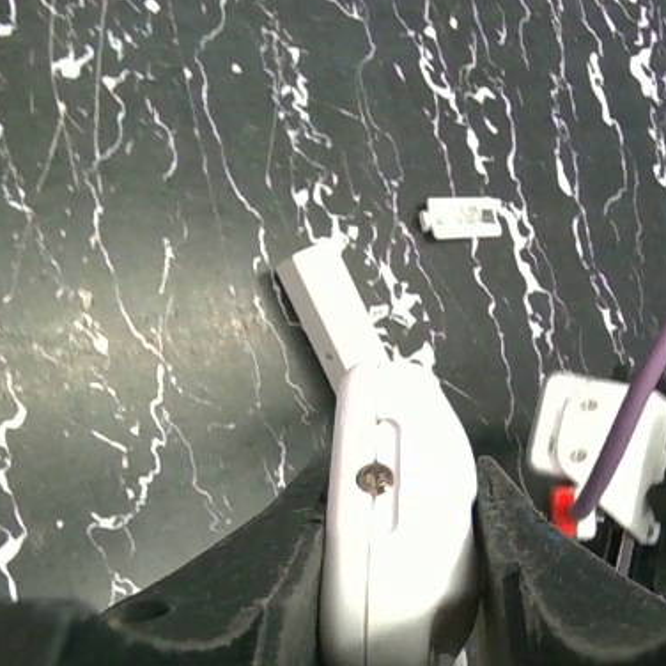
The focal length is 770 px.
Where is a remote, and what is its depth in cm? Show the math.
Location: (397, 537)
Endpoints: (324, 522), (474, 504)
Size in the image = √((474 − 324)² + (522 − 504)²) = 151 px
True size ≈ 2.1 cm
Distance = focal length × true size ÷ size in the image = 770 × 2.1 ÷ 151 = 10.7 cm
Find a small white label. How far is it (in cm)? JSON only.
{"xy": [464, 216], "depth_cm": 46.3}
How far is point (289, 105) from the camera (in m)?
0.414
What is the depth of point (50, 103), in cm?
34.9
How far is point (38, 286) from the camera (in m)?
0.339
